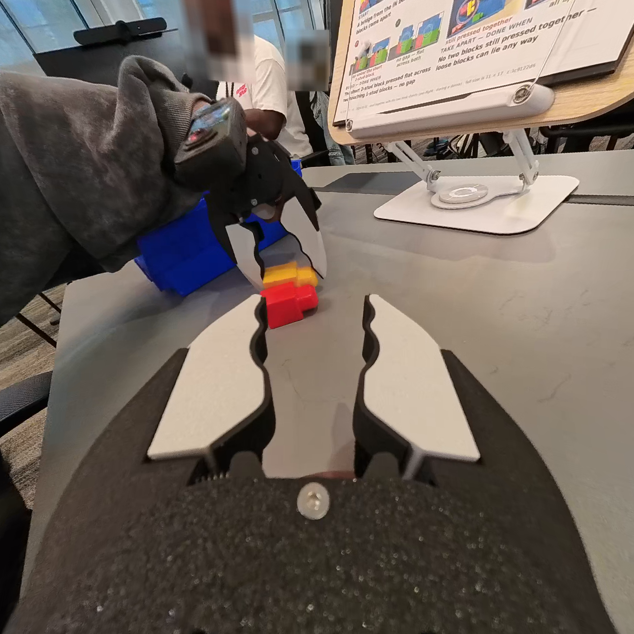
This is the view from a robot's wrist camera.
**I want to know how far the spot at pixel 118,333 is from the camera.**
Approximately 37.7 centimetres.

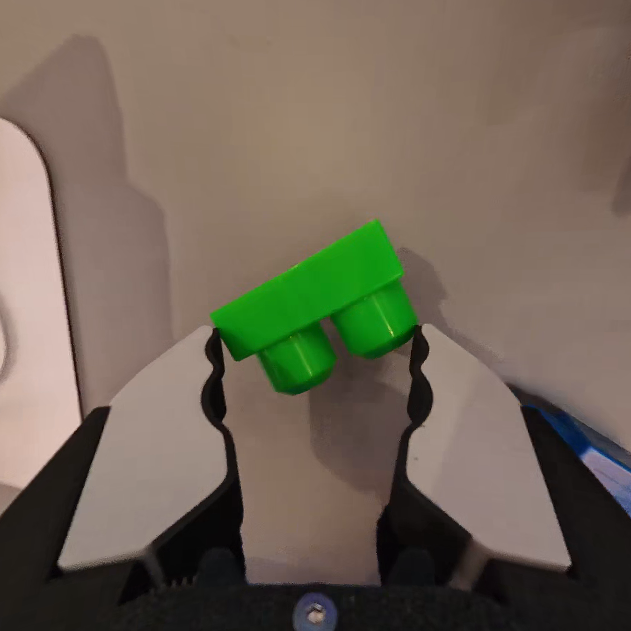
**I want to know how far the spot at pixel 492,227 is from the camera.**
Approximately 15.8 centimetres.

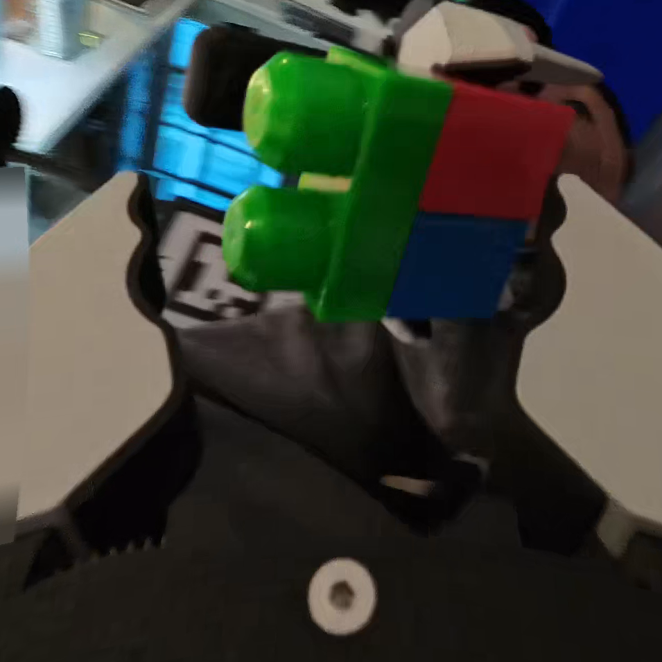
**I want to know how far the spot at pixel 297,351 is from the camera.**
Approximately 52.0 centimetres.

